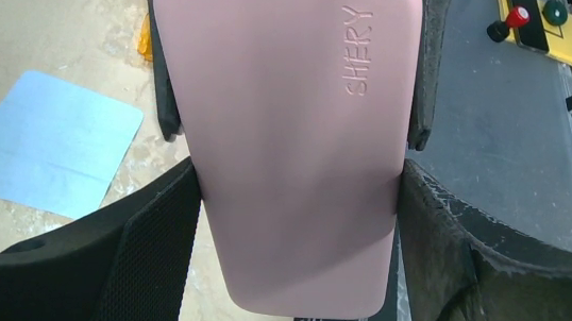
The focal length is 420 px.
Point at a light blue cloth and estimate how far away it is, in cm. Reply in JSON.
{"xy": [56, 139], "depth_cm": 44.5}
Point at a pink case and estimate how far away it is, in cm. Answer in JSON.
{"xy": [290, 28], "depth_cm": 9.9}
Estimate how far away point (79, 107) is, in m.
0.468
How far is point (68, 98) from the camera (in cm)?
46.8
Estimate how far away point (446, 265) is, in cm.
8.6
